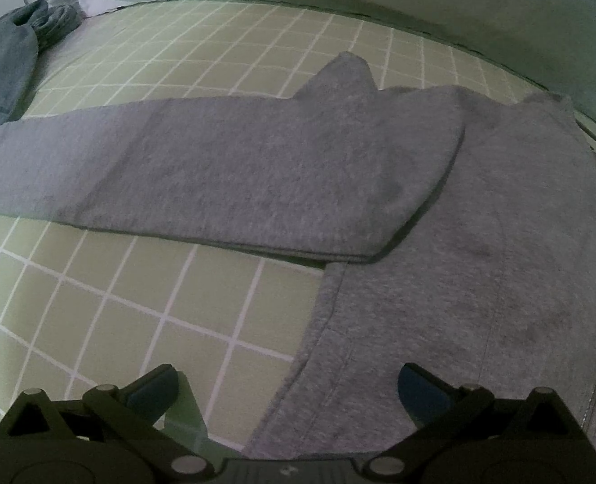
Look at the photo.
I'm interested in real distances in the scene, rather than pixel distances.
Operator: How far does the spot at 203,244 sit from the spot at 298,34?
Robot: 26.2 cm
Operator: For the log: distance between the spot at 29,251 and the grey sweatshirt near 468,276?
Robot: 25.6 cm
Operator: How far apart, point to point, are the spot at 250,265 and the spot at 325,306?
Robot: 4.3 cm
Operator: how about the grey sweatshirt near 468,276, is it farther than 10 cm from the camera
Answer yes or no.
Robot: Yes
